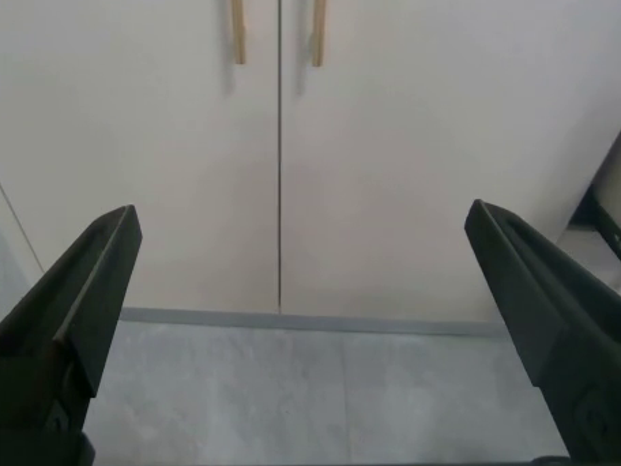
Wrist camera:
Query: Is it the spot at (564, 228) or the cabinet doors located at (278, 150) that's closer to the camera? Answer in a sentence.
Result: That would be the cabinet doors located at (278, 150).
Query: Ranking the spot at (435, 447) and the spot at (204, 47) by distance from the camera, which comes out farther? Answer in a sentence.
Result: The spot at (435, 447) is the farther one.
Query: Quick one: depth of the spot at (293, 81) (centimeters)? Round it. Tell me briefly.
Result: 48cm from the camera.
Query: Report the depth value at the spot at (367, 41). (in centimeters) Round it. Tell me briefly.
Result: 46cm or so.
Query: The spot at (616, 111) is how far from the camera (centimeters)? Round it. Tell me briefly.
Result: Looks like 51cm.
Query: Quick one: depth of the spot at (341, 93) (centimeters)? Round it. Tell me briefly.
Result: 49cm or so.
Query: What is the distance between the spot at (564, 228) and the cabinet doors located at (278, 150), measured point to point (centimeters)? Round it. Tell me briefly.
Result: 41cm
